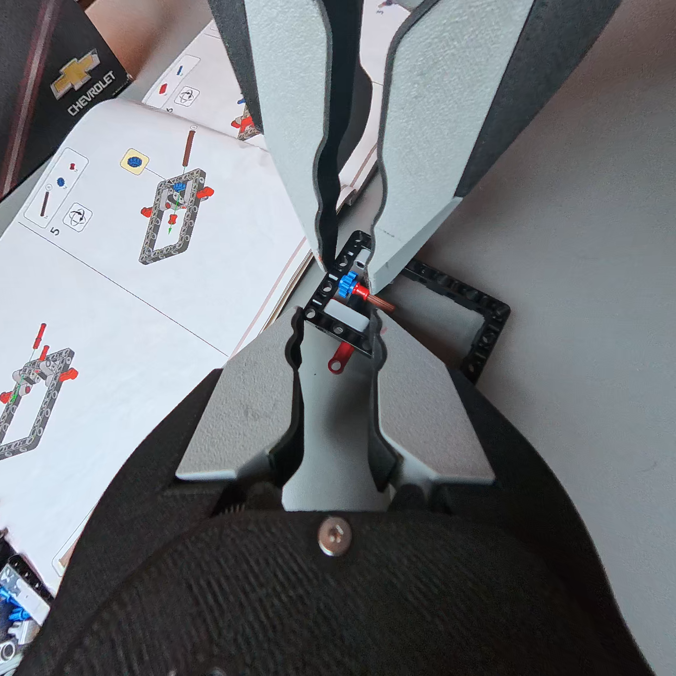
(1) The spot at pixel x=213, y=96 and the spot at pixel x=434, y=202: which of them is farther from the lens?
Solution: The spot at pixel x=213, y=96.
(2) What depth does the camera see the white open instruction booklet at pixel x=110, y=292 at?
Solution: ~7.0 inches.
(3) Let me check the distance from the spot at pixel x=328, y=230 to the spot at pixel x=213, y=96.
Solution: ~7.2 inches.
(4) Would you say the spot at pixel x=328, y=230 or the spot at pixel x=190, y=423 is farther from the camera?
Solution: The spot at pixel x=328, y=230.
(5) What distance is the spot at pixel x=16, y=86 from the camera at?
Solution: ~7.4 inches.
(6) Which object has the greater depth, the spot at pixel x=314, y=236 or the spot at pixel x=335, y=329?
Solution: The spot at pixel x=335, y=329.
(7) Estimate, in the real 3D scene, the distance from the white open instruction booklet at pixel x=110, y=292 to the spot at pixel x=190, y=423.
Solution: ~6.1 inches.
